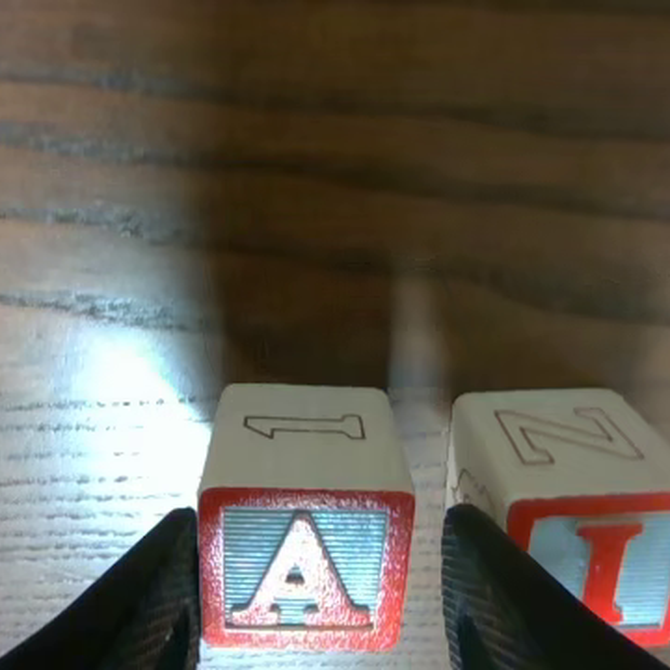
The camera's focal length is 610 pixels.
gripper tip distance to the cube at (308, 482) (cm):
2
